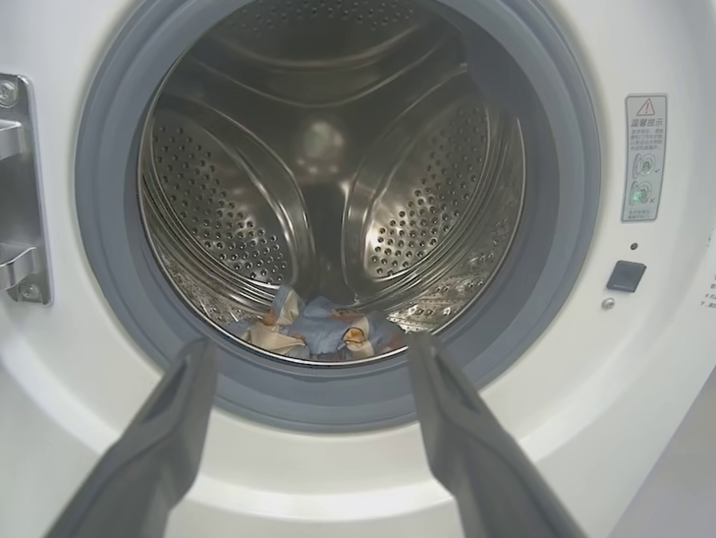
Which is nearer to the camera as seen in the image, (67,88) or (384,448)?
(67,88)

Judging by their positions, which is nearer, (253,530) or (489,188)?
(253,530)

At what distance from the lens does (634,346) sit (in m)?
0.365

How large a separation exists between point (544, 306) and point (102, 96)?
314mm

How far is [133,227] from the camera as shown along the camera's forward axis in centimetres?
31.7

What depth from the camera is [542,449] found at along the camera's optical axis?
0.385 meters

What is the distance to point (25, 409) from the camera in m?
0.312

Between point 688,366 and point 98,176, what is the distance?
16.95 inches

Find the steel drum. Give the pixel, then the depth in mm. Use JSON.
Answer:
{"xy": [326, 175], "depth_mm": 643}

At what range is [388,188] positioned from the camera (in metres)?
0.673

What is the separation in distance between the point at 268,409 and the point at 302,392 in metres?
0.033

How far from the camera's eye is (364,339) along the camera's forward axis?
0.507 meters

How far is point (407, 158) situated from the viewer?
0.661 meters

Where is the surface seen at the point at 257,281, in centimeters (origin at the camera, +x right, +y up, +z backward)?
(-15.0, -2.0, -70.9)

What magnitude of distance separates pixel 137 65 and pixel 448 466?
0.265 metres

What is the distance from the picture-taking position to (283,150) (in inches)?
24.76

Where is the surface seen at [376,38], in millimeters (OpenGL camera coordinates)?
(22, 270, -577)

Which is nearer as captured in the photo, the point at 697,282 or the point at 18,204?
the point at 18,204
